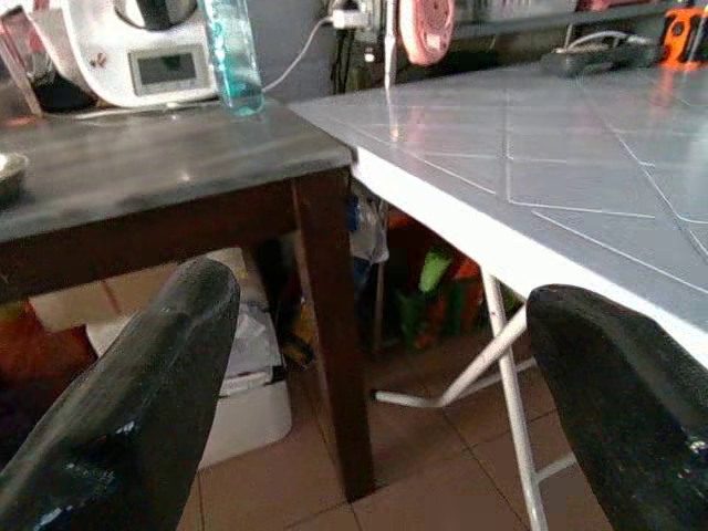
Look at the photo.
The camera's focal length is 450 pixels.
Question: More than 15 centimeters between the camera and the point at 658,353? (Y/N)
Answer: N

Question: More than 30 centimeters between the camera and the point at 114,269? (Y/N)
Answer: Y

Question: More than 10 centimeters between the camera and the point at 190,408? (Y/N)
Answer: N

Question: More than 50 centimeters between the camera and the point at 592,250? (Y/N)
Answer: N

